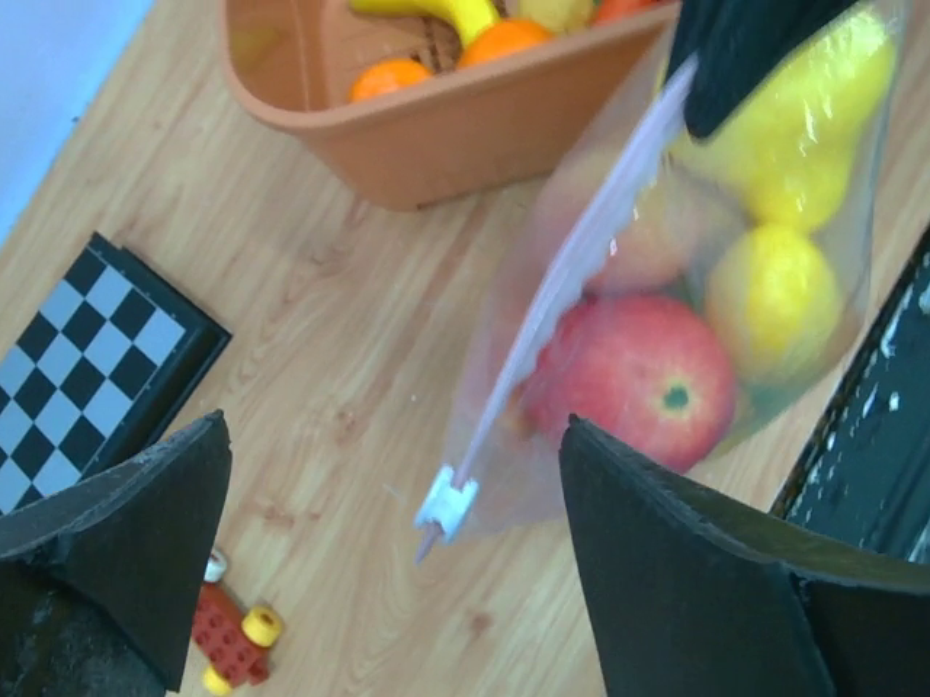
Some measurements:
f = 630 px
- Right or left: which way to slide the gripper toward the apple at column 635, row 371?
- Right.
- The small red wheeled block toy or the checkerboard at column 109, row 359: which one is nearer the fingertips?
- The small red wheeled block toy.
- Would you say the orange tub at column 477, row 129 is less than 14 cm from the gripper's fingertips? Answer yes or no.
- No.
- 8 cm forward along the gripper axis — would that still leave it short of the apple at column 635, row 371? Answer yes or no.
- No.
